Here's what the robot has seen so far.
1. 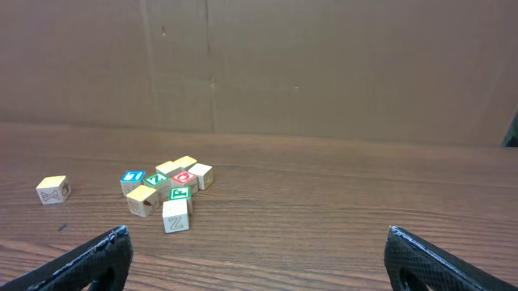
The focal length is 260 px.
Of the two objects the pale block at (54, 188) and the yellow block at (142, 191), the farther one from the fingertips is the pale block.
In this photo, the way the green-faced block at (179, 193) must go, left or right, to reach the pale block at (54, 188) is left.
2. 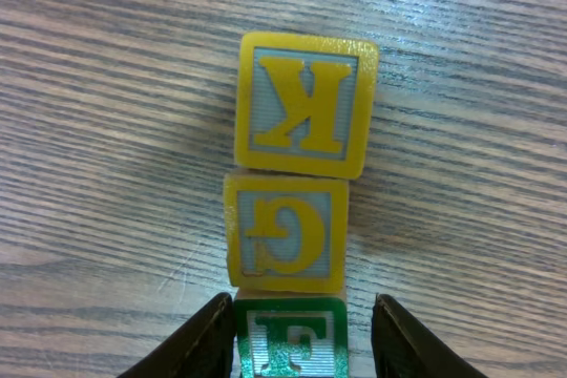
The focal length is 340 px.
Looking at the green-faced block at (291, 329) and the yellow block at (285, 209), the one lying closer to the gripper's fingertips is the green-faced block.
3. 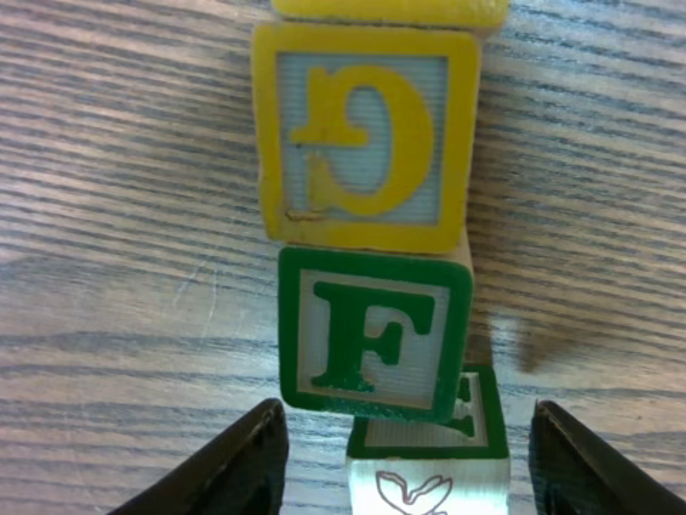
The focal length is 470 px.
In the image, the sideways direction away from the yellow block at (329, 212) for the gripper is right.
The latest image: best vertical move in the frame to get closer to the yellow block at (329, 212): up
